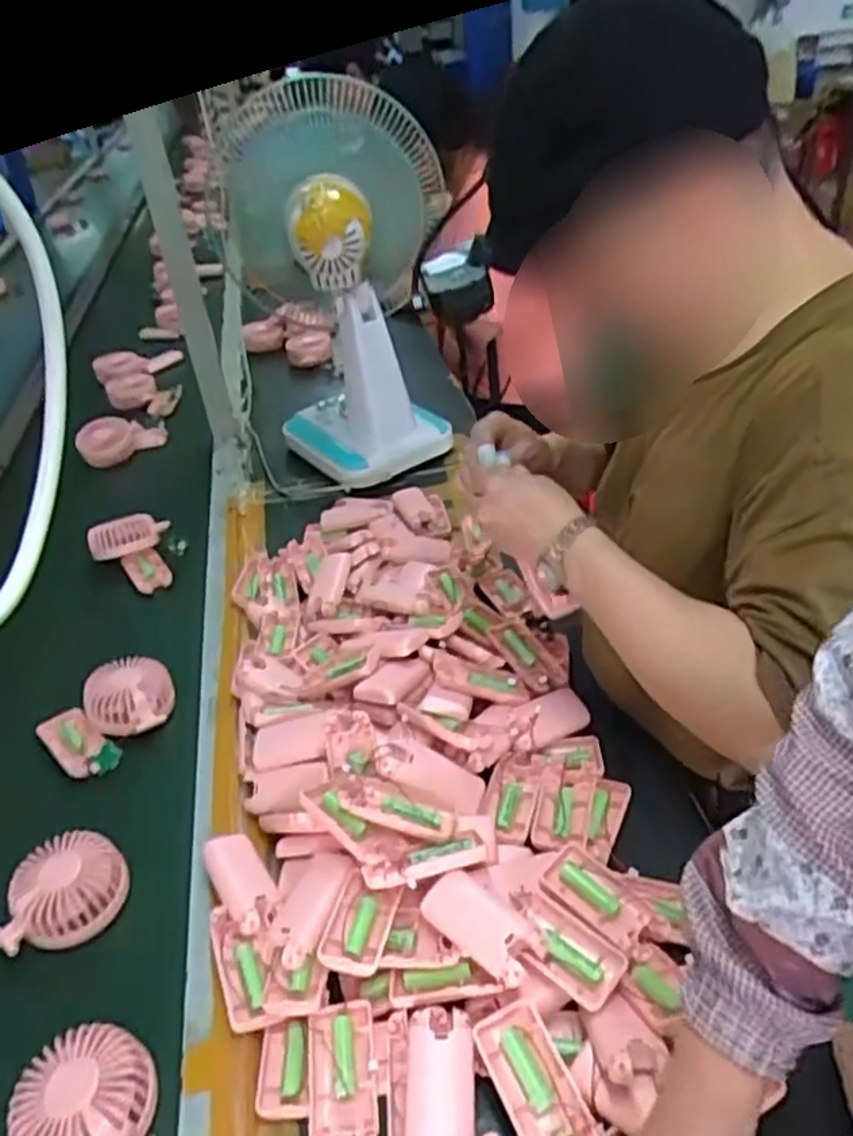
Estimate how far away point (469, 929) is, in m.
0.560
